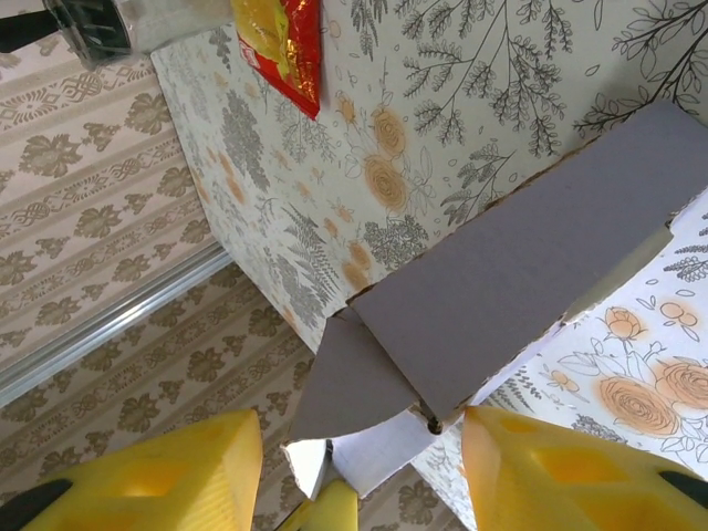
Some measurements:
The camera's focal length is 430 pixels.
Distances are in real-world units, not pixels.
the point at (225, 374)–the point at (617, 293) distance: 72.7 cm.
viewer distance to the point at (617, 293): 19.7 cm.
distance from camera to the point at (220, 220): 72.4 cm.
